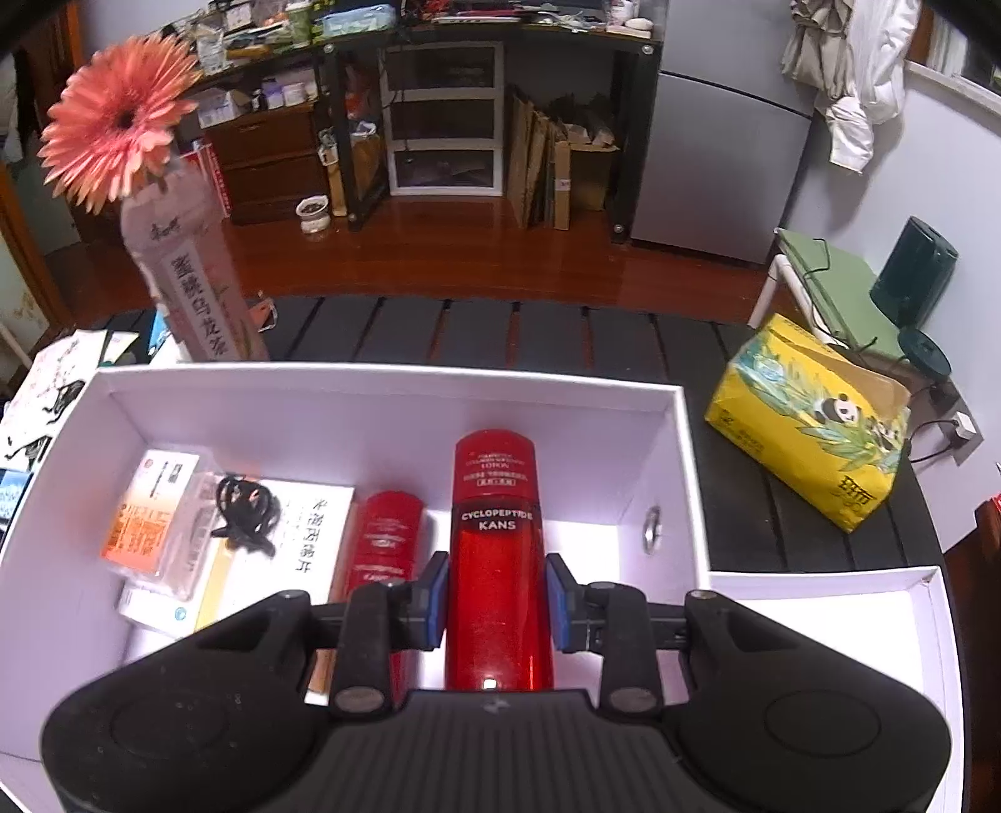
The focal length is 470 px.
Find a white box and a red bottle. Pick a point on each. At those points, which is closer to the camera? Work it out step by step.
White box: at (613, 444), depth ~ 19.3 cm
Red bottle: at (498, 645), depth ~ 11.2 cm
Comparison: 11.2 < 19.3
Answer: red bottle
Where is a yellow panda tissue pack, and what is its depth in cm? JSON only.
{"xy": [821, 421], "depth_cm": 23.4}
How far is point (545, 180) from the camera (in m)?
1.312
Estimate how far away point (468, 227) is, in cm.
148.0
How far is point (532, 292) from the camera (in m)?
1.260
